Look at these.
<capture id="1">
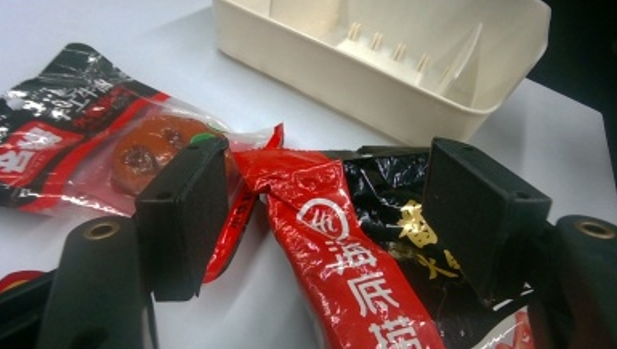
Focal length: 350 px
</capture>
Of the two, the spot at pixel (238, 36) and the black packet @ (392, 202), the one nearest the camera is the black packet @ (392, 202).
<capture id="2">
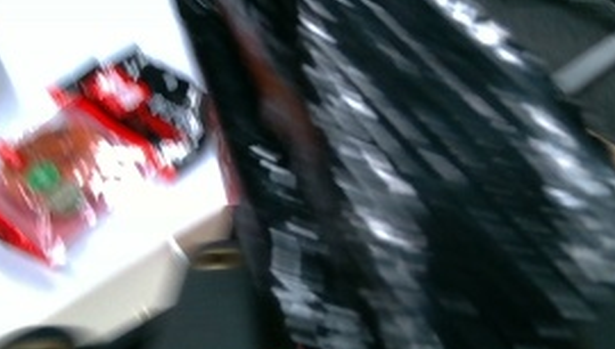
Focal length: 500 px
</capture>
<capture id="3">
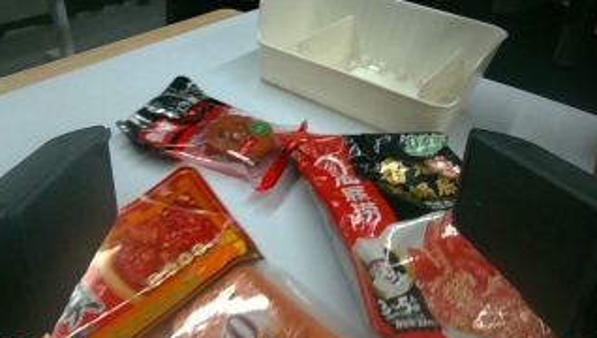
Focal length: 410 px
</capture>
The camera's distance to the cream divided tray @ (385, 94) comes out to 40 cm.
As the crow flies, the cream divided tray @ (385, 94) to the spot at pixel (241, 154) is 16 cm.
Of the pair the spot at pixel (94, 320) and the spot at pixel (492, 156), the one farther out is the spot at pixel (94, 320).
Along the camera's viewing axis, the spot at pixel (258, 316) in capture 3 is 22 cm out.
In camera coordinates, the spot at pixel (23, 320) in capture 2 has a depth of 25 cm.
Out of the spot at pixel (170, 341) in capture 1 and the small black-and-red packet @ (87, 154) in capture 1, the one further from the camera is the small black-and-red packet @ (87, 154) in capture 1.
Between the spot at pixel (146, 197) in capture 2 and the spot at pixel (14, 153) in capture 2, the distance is 8 cm.
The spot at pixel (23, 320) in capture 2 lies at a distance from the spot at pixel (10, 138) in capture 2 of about 11 cm.
